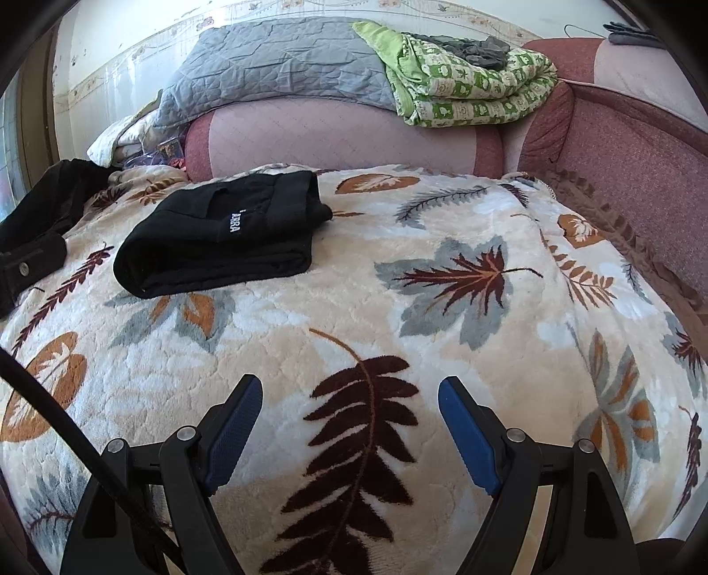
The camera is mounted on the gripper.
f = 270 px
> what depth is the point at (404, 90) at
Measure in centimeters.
40.5 cm
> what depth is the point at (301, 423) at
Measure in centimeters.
12.5 cm
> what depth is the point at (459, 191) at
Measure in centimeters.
39.4 cm
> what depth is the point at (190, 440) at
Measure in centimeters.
6.6 cm
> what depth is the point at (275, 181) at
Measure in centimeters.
27.2 cm
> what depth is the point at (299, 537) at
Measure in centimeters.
8.0 cm
